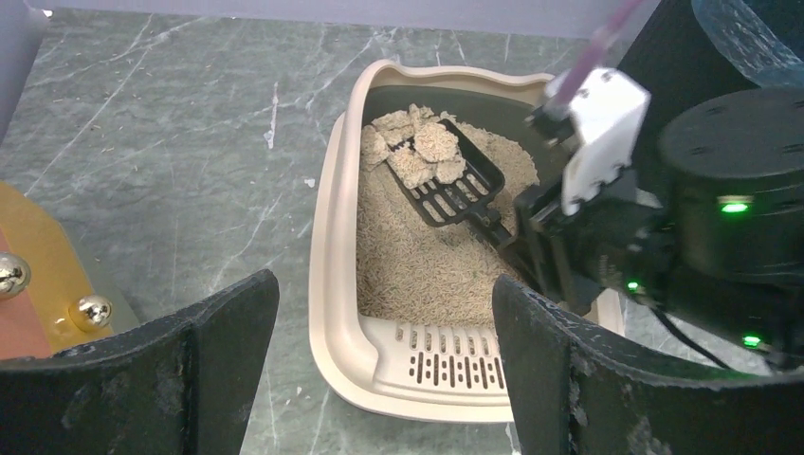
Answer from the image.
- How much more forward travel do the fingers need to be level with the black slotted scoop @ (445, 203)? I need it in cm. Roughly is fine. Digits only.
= 24
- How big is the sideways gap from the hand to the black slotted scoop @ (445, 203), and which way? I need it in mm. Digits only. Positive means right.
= +54
